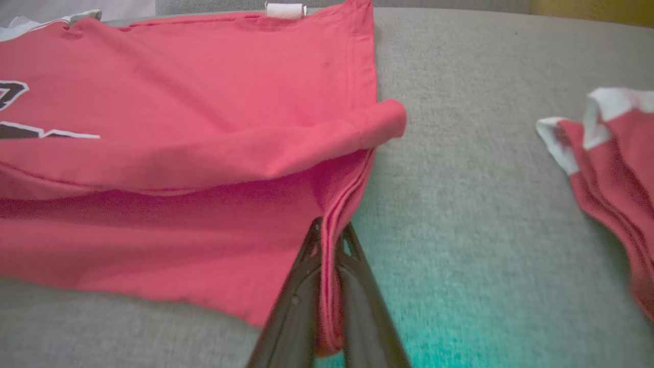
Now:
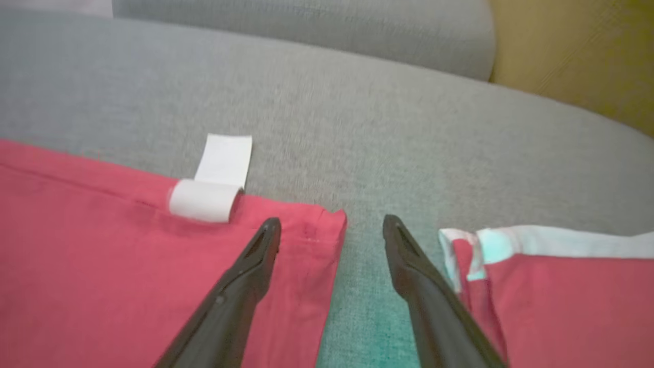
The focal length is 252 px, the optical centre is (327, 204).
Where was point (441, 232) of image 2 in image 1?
[540, 123]
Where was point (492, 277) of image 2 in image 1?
[615, 131]
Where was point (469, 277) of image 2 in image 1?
[585, 145]
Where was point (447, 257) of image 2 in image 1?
[551, 145]
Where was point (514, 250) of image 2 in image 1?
[632, 104]
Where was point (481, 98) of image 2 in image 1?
[536, 22]
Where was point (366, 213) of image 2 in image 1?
[455, 117]
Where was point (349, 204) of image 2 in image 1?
[437, 112]
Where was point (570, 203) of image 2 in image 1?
out of view
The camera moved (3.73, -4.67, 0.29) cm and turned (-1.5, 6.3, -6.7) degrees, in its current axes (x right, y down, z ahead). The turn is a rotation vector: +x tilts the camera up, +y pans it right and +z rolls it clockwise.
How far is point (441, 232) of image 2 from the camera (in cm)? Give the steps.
In image 1: (540, 123)
Lens distortion: small
With the camera's turn undone = (540, 123) rotated by (1.5, -6.3, 6.7) degrees = (505, 145)
Disparity in y = 145 - 232 = -87 px
Pixels from centre = 145 - 204 = -59 px
Depth = (focal length * move down - pixels from centre * move ahead) / disparity = (252 * (-4.67) - (-59) * 0.29) / (-87) = (-1176.84 - (-17.11)) / (-87) = -1159.73 / (-87) = 13.3 cm
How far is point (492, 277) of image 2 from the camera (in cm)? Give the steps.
In image 1: (615, 131)
Lens distortion: too large to triangulate
Depth: about 9.9 cm
